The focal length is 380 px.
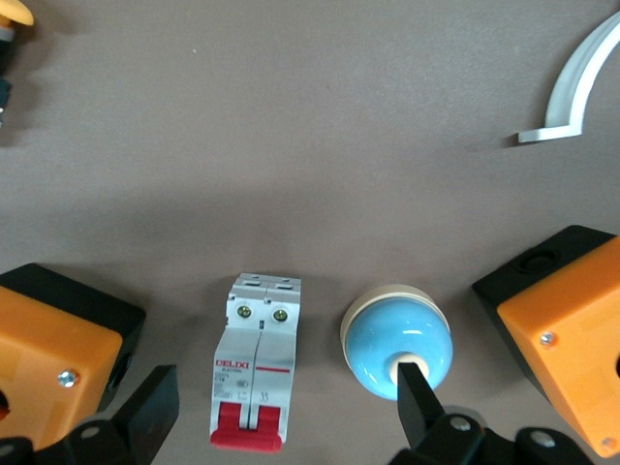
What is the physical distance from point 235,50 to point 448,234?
15.4 cm

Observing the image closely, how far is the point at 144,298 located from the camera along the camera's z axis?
225 mm

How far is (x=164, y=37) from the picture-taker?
0.631 ft

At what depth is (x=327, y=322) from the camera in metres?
0.23

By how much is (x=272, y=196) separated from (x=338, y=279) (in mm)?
62

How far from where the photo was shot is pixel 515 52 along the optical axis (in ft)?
0.64

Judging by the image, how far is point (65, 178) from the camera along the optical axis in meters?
0.21

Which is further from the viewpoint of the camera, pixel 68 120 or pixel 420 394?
pixel 68 120

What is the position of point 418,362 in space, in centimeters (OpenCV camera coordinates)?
(5.4, 6.5, 19.0)

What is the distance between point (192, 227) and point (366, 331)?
4.48 inches

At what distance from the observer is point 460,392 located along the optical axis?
0.784ft

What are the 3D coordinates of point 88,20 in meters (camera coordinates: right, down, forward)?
(-0.115, -0.109, 0.191)

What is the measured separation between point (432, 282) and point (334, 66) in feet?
0.44

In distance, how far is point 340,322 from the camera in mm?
229

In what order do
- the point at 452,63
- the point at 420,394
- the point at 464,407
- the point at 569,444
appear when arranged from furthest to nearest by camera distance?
the point at 464,407 → the point at 452,63 → the point at 420,394 → the point at 569,444

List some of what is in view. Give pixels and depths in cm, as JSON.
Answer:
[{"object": "circuit breaker", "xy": [254, 372], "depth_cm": 16.5}]

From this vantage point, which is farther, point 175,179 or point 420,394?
point 175,179

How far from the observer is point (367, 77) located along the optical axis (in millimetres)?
197
